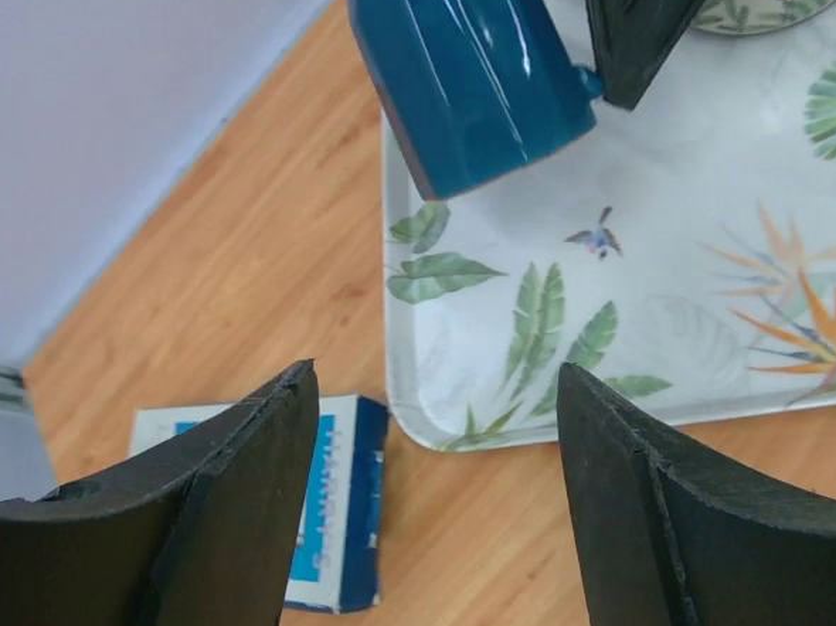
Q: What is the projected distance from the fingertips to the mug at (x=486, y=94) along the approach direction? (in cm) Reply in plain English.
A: Projected onto the approach axis, the distance from the fingertips to the mug at (x=486, y=94) comes to 11.8 cm.
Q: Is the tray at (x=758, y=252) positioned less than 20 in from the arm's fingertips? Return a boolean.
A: True
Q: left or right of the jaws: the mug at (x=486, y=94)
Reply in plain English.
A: Compared with the jaws, the mug at (x=486, y=94) is off to the right.
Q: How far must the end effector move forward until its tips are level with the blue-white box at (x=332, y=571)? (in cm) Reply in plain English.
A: The approach depth from the fingertips to the blue-white box at (x=332, y=571) is about 1.2 cm.
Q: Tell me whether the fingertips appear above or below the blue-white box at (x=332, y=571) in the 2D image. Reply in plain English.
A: In the 2D image, the fingertips are above the blue-white box at (x=332, y=571).
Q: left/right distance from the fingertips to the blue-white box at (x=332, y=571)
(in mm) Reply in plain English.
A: Measured left/right from the fingertips, the blue-white box at (x=332, y=571) sits 56 mm to the left.
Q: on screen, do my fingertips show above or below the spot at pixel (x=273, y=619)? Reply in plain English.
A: The fingertips appear above the spot at pixel (x=273, y=619) in the picture.
